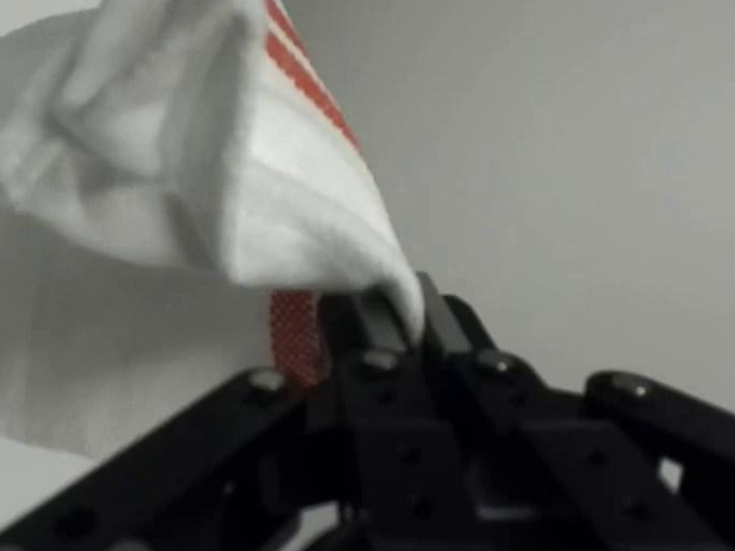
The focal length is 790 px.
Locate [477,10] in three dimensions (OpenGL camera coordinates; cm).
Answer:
(11.8, 29.1, -88.3)

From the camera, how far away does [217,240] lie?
144 millimetres

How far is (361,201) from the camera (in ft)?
0.504

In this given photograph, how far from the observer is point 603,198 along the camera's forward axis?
85.9cm

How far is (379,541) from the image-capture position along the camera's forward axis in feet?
0.291

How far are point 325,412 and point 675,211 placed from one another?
0.779 m

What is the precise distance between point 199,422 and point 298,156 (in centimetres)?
5.8

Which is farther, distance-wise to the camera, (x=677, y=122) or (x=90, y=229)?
(x=677, y=122)

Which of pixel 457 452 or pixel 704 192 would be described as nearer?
pixel 457 452

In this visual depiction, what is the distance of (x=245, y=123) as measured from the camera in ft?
0.456

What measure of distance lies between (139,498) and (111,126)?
75 millimetres

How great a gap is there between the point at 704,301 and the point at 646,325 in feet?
0.187

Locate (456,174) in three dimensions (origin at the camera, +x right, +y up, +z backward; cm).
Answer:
(9.7, 11.4, -91.1)

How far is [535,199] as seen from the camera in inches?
34.77

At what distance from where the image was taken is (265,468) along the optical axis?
116mm

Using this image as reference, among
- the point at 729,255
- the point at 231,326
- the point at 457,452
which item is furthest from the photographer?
the point at 729,255

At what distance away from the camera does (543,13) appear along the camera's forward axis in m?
0.858

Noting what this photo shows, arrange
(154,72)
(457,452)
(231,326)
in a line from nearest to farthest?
1. (457,452)
2. (154,72)
3. (231,326)

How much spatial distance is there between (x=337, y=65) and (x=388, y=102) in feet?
0.264

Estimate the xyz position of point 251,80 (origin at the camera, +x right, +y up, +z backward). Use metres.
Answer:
(-0.021, 0.035, -0.139)

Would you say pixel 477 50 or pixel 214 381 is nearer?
pixel 214 381

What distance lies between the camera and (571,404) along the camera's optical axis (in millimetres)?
132

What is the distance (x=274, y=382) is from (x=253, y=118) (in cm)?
4.9
